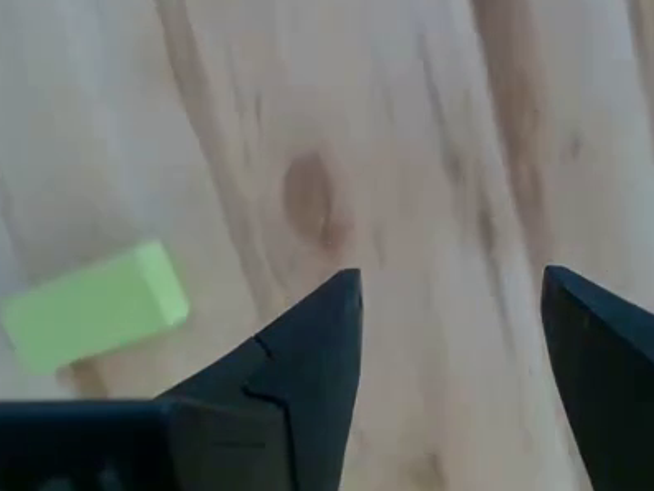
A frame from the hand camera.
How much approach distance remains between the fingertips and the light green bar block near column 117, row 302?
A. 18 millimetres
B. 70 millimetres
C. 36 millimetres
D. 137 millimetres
B

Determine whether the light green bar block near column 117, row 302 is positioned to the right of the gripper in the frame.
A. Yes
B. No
B

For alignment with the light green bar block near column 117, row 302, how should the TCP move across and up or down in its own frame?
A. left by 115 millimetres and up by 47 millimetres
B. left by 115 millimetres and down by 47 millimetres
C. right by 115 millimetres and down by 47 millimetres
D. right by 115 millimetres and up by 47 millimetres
B

